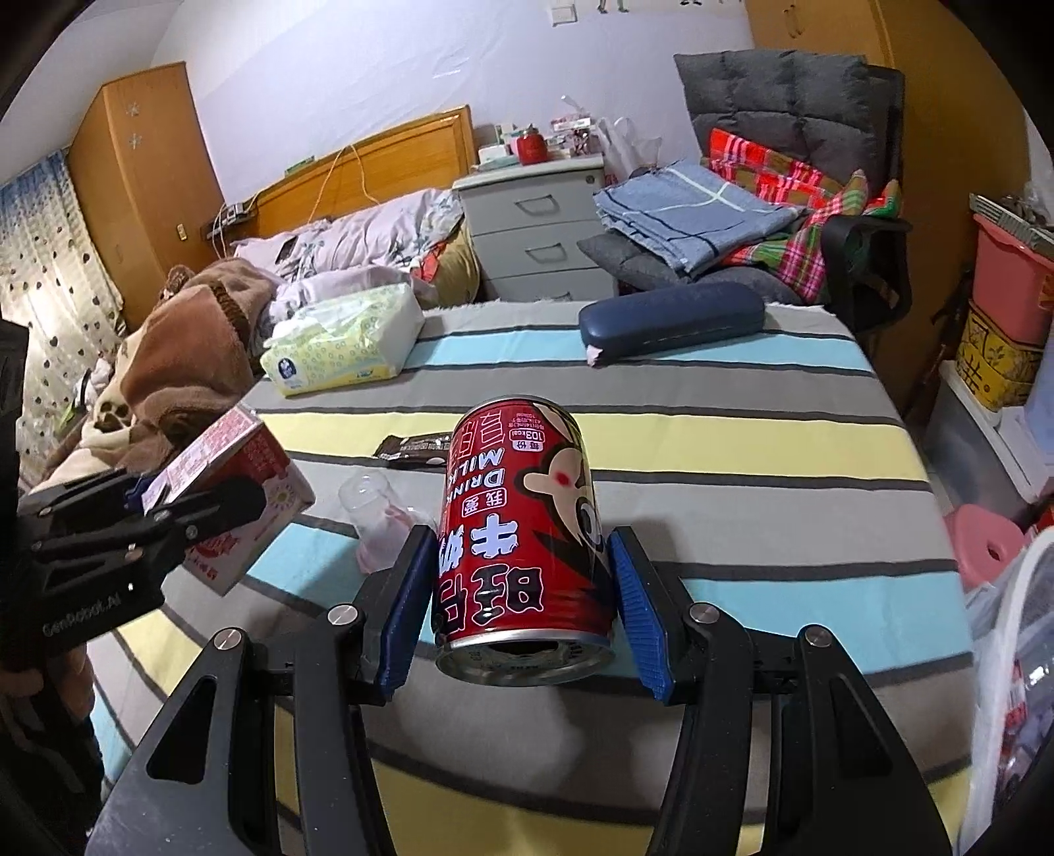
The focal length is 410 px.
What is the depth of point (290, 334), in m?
0.30
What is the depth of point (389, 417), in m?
0.28
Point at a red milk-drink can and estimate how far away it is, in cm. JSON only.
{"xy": [521, 527], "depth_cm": 9.7}
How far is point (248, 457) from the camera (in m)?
0.13
